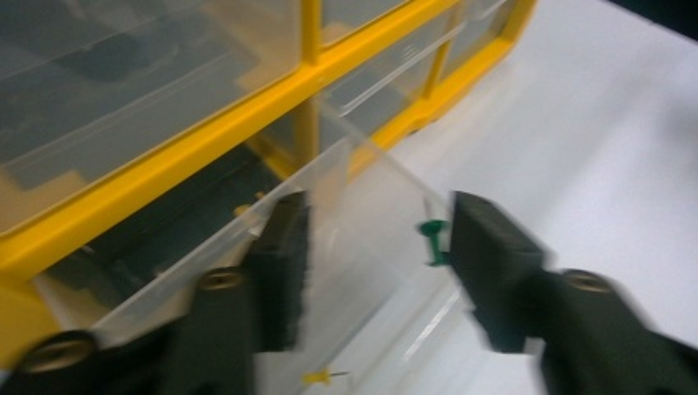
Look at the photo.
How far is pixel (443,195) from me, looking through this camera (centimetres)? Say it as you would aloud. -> twenty-six centimetres
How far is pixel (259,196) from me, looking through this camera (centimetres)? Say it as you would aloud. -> twenty-three centimetres
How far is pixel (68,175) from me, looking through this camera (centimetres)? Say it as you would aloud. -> ten centimetres
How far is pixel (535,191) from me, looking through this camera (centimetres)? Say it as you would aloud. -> twenty-seven centimetres
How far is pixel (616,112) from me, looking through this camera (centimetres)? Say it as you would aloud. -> thirty-three centimetres
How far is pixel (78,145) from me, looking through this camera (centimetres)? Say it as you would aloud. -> ten centimetres
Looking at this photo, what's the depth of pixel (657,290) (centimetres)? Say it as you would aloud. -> twenty-four centimetres
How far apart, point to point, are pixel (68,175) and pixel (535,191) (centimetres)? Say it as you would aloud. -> twenty-eight centimetres
